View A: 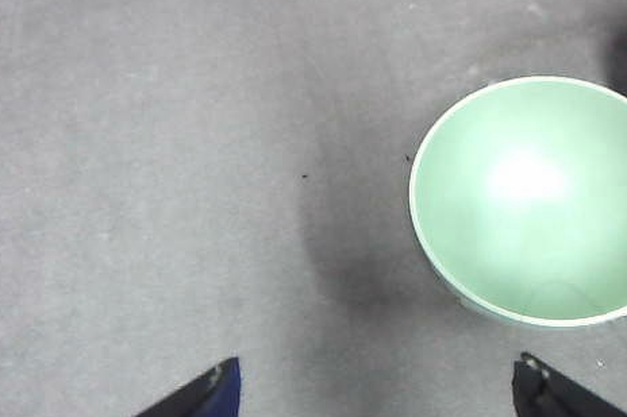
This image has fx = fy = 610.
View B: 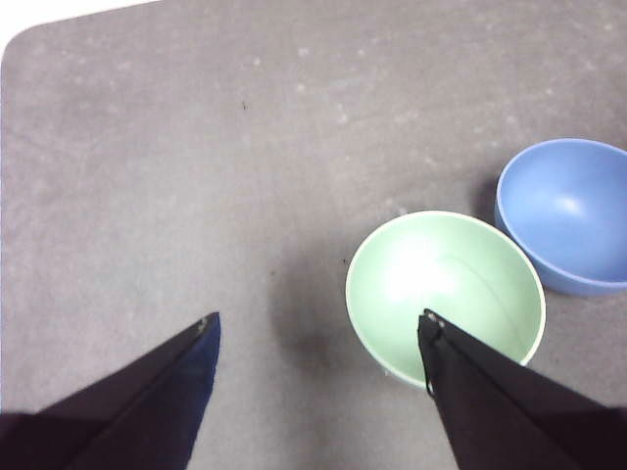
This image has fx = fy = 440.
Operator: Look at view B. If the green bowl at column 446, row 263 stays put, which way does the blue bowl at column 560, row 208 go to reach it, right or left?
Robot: left
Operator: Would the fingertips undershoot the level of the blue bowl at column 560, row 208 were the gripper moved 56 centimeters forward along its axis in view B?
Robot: No
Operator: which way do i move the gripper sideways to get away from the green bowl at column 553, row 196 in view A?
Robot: left
